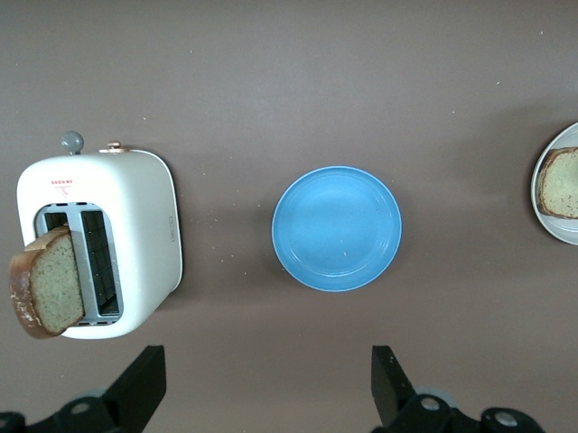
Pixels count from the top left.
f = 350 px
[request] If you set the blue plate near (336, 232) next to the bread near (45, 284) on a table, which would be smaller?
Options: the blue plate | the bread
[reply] the bread
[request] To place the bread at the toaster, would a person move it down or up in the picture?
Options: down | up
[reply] up
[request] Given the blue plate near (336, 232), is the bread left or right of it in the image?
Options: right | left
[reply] left
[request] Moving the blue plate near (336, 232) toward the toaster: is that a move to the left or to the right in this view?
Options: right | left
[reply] left
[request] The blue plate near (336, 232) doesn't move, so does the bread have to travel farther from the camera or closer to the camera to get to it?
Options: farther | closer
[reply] farther
